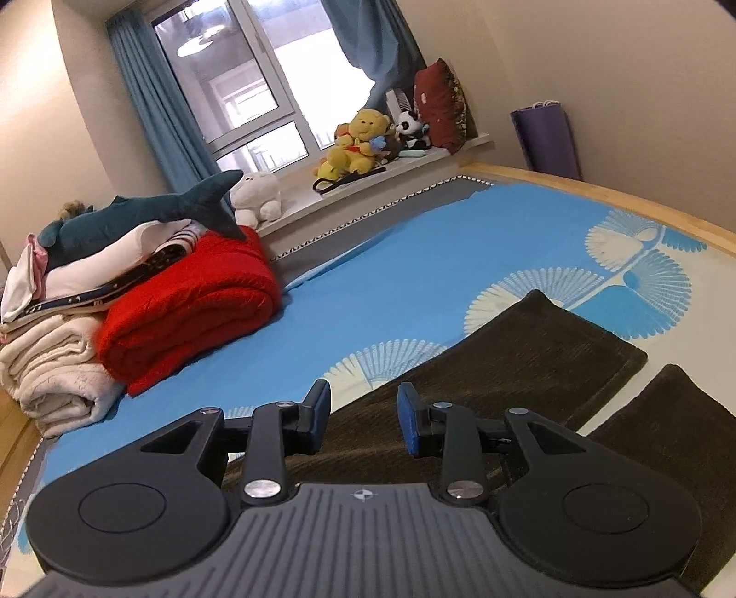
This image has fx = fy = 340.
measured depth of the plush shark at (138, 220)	0.89 m
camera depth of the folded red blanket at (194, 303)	0.80 m
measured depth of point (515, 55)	1.00 m
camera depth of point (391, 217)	1.20 m
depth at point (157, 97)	1.45 m
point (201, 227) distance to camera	1.00 m
